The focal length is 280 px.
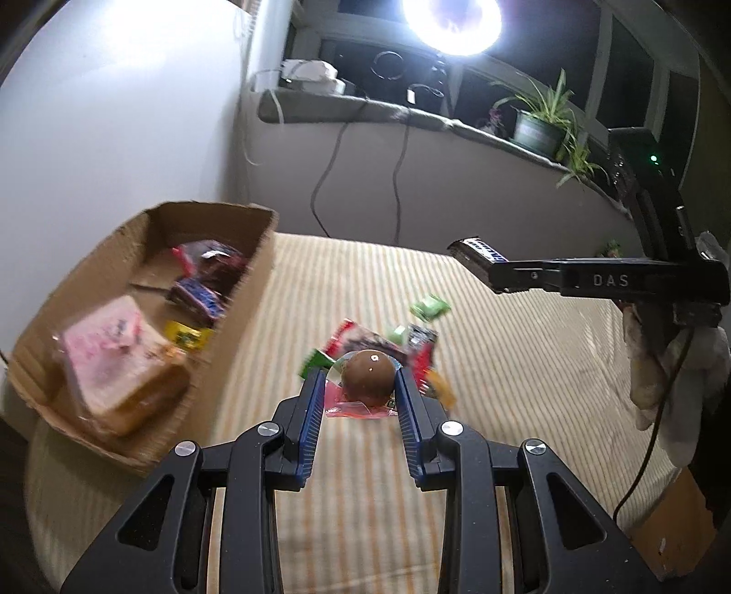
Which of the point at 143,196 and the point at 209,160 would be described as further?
the point at 209,160

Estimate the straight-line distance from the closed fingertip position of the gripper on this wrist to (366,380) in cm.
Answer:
1.6

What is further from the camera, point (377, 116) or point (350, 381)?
point (377, 116)

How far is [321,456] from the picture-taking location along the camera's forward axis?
0.16m

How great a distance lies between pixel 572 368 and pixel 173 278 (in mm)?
458

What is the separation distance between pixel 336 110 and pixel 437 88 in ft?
0.96

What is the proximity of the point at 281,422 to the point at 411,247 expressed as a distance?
689 mm

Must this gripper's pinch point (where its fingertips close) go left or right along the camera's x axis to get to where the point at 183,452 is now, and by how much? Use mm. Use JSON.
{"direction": "left", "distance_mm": 50}

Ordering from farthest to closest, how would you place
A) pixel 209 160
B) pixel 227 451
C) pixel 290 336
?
pixel 209 160, pixel 290 336, pixel 227 451

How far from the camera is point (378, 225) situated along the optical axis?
0.67m

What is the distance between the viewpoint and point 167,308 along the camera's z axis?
21.7 cm

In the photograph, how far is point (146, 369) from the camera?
0.13m

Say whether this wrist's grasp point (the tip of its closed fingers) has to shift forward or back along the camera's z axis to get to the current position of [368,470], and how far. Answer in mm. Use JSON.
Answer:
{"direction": "forward", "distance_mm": 26}

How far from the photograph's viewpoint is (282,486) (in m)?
0.07

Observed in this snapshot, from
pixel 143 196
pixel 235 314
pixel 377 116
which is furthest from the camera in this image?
pixel 377 116

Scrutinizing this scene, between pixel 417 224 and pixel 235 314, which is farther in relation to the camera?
pixel 417 224

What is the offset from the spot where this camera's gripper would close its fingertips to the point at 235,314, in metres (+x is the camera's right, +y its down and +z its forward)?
(-0.082, -0.029, 0.044)

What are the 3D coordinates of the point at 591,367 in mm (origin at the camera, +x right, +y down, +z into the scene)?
(296, 79, 263)

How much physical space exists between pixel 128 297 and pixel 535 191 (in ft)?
2.79

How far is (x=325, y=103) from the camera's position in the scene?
47.8 cm

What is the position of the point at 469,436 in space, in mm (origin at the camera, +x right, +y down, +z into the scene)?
(32, 38, 71)

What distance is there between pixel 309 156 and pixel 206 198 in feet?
0.78

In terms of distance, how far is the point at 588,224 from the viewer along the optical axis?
661mm

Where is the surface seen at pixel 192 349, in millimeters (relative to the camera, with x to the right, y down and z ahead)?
(-126, 33, 184)

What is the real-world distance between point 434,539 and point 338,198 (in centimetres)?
62.7

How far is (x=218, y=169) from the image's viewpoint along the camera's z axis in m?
0.47

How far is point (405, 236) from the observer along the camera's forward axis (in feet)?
2.30
